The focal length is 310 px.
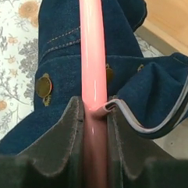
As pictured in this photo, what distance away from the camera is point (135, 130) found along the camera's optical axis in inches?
4.00

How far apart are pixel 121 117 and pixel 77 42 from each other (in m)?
0.130

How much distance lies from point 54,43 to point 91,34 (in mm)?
106

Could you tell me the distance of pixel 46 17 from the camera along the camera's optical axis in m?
0.260

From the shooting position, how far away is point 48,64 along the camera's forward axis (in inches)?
9.48

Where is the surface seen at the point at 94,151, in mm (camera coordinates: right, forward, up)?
(0, 126, -23)

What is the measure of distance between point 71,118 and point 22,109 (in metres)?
0.475

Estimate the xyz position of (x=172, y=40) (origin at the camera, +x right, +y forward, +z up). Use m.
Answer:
(0.127, 0.492, 0.088)

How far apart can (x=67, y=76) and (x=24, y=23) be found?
1.476ft

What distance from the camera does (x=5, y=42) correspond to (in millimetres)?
633

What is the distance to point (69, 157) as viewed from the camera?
0.079m

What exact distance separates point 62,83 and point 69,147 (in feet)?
0.472

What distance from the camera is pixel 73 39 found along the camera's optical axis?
0.237m

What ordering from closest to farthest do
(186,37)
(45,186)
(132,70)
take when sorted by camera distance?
(45,186), (132,70), (186,37)

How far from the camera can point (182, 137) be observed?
1.572 feet

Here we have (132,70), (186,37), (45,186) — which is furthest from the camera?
(186,37)

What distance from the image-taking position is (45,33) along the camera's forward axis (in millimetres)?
256

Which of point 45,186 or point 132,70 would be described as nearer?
point 45,186

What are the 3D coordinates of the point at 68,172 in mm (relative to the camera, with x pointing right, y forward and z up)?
(-6, 70, -17)

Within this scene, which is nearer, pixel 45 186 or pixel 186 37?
pixel 45 186

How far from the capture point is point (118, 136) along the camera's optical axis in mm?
97

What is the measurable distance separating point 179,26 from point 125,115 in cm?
47.3
